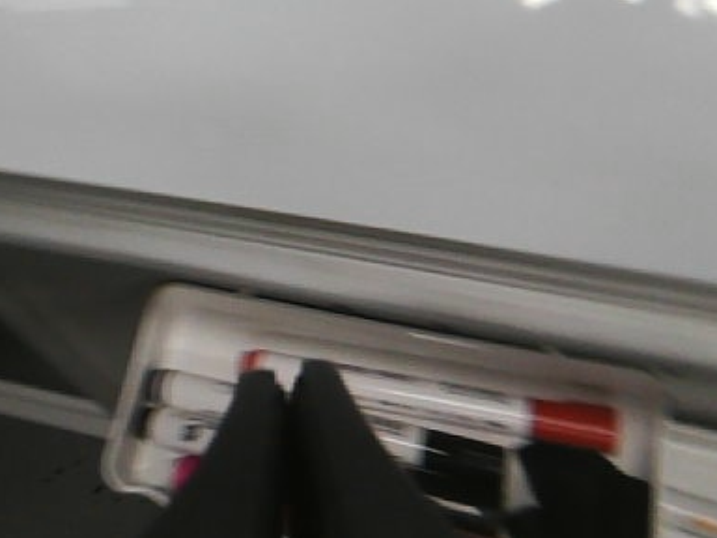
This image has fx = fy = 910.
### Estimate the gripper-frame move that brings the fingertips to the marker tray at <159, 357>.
5.3 cm to the left, 12.5 cm down, 22.6 cm forward

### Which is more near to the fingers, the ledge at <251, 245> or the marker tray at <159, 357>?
ledge

